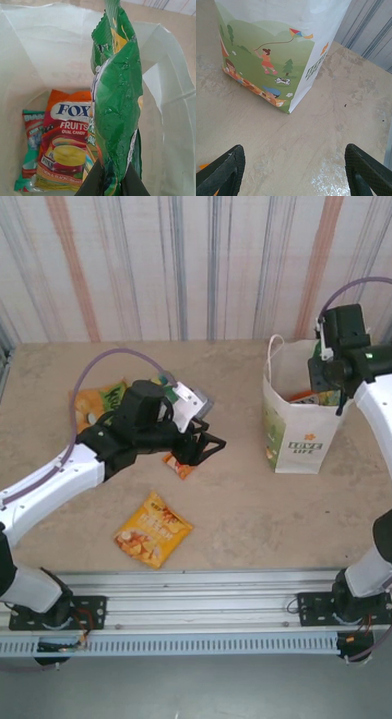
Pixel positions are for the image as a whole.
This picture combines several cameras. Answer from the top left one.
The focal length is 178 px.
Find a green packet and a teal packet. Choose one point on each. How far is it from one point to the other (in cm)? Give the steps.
Green packet: pixel (118, 112), depth ≈ 6.9 cm
Teal packet: pixel (31, 135), depth ≈ 30.0 cm
Gap across the image ≈ 14.6 cm
Depth gap = 30.0 - 6.9 = 23.1 cm
Straight-line distance = √(gap across the image² + depth gap²) = √(14.6² + 23.1²) = 27.3 cm
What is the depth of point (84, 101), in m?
0.294
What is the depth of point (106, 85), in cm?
7.0
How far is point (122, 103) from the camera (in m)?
0.069
